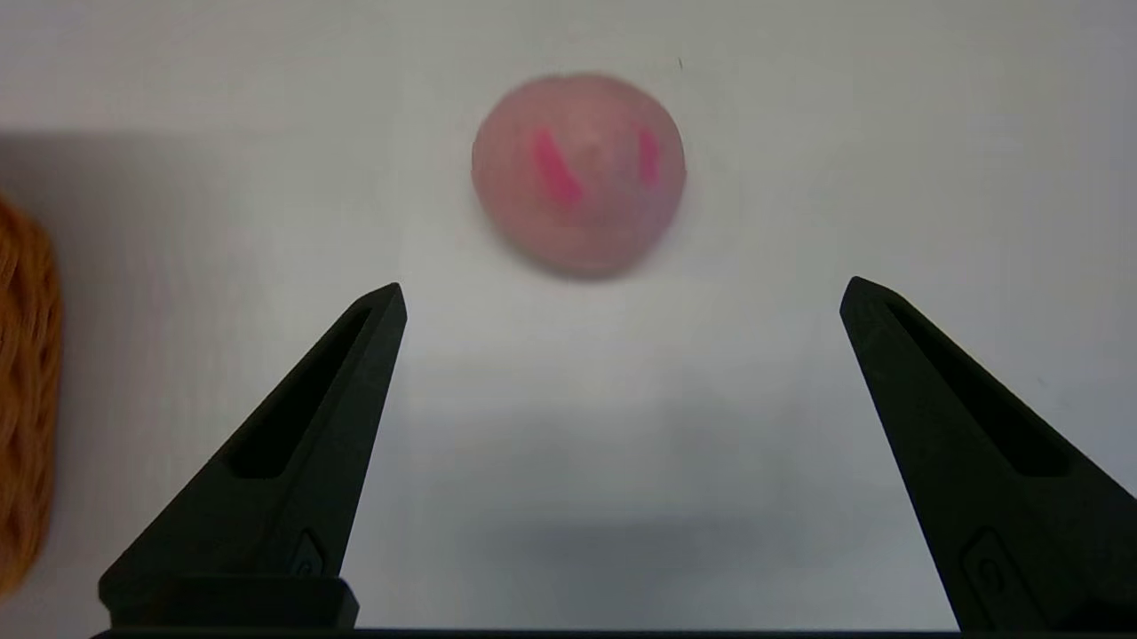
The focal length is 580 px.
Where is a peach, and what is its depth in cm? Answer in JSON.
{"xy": [578, 173], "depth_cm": 15.7}
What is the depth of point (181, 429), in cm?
18.2
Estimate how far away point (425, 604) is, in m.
0.182
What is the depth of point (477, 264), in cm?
19.7
